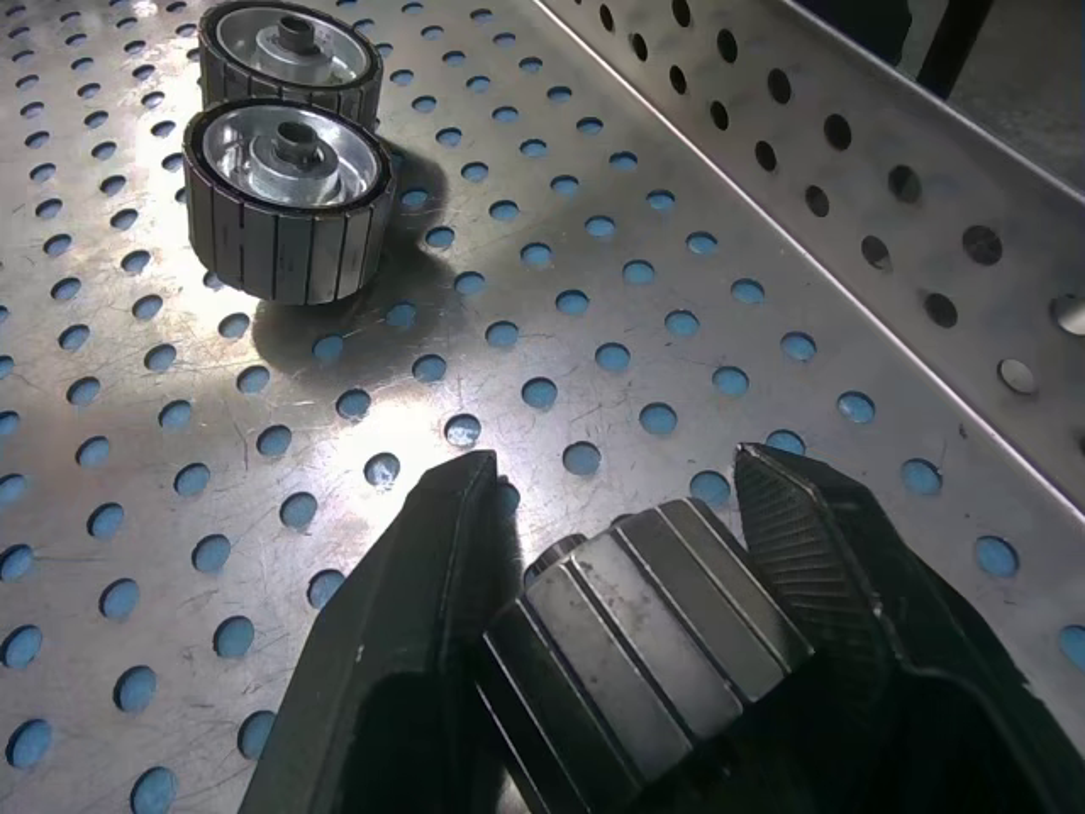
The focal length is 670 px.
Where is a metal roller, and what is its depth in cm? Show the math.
Pixel: (289, 182)
Edges: (189, 201), (390, 201)
Apparent span = 390 - 189 = 201 px
True span: about 3.6 cm
Depth = focal length * true span / apparent span = 670 * 3.6 / 201 = 12.0 cm
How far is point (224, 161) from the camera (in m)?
0.12
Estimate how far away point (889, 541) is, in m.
0.07
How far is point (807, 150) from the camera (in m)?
0.13
